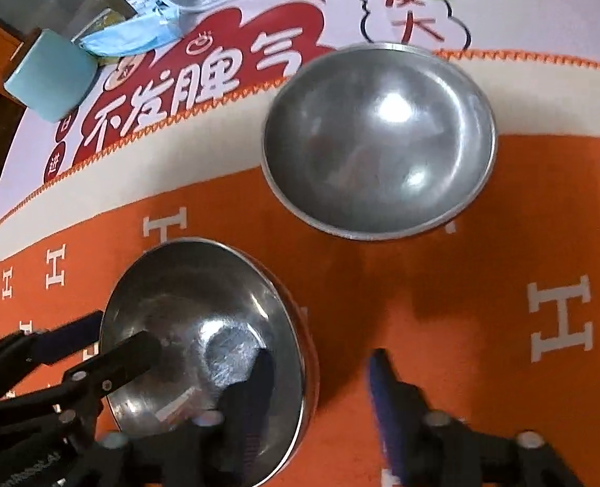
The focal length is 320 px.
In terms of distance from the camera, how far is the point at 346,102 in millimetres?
157

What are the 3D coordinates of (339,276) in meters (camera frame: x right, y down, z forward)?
(0.022, 0.019, 0.181)

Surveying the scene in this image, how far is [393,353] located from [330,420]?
5.4cm

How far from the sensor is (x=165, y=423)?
0.140 meters

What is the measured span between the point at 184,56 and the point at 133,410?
0.325 metres

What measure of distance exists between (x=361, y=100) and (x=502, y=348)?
0.502ft

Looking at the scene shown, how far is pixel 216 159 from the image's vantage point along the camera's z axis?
0.230 m

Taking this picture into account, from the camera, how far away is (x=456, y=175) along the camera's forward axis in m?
0.129

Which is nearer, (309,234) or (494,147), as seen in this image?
(494,147)

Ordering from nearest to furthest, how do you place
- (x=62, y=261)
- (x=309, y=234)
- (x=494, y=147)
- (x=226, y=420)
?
(x=226, y=420) < (x=494, y=147) < (x=309, y=234) < (x=62, y=261)

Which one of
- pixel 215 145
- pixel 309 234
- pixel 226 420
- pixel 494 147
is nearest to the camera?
pixel 226 420

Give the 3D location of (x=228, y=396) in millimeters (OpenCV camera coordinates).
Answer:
(-22, 44, 85)

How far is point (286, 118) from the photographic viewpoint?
15.6cm

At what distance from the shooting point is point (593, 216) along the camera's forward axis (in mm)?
138

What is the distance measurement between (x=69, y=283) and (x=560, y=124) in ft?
1.436

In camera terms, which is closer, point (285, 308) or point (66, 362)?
point (285, 308)

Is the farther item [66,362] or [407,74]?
[66,362]

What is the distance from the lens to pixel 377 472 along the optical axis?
0.146 m

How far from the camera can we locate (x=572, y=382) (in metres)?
0.122

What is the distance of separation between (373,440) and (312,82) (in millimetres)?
198

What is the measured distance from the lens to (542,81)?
0.167 m

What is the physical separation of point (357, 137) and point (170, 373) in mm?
160

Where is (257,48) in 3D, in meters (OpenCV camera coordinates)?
(-0.041, -0.178, 0.253)
